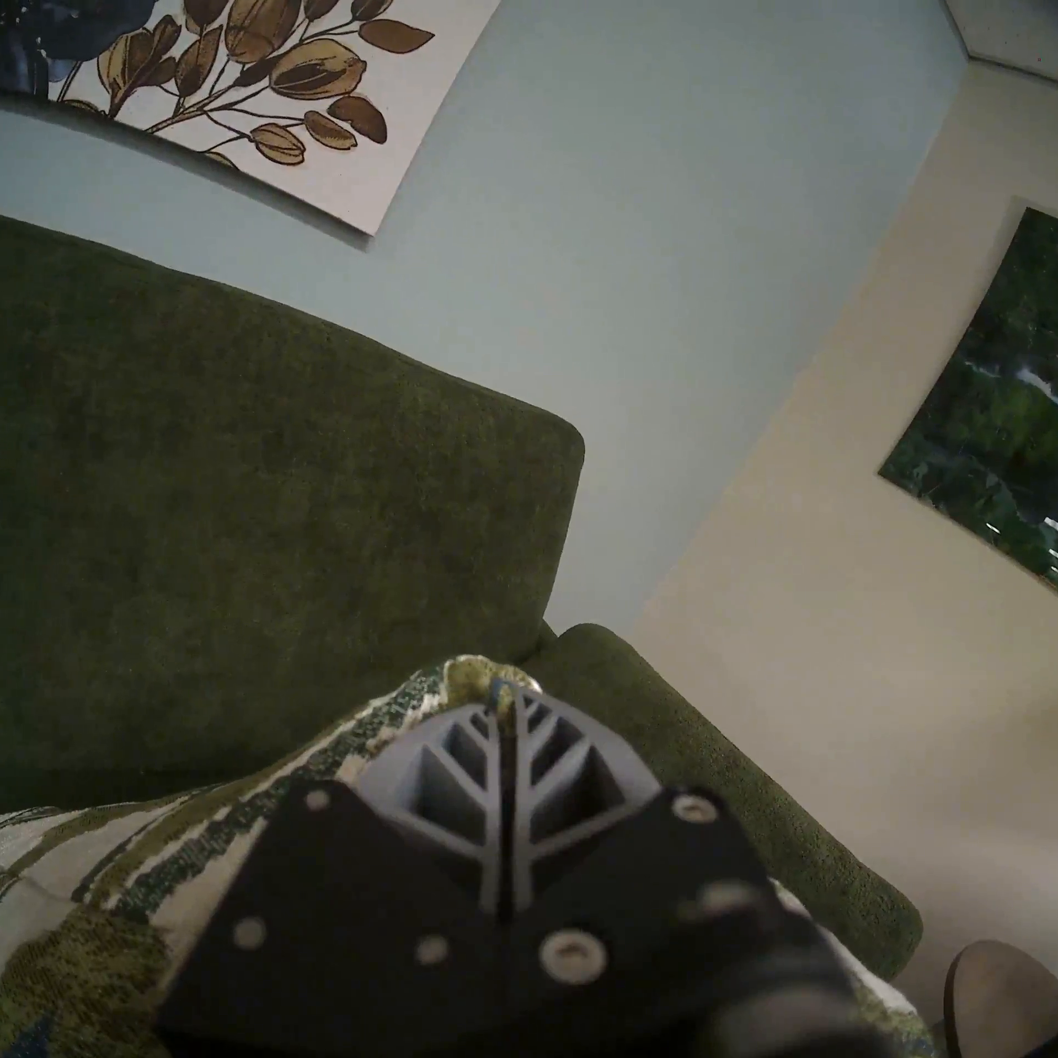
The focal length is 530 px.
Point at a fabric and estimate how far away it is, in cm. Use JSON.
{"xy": [586, 667], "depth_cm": 59.0}
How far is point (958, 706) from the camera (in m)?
1.059
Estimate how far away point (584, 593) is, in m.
1.496
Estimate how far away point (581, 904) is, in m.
0.060
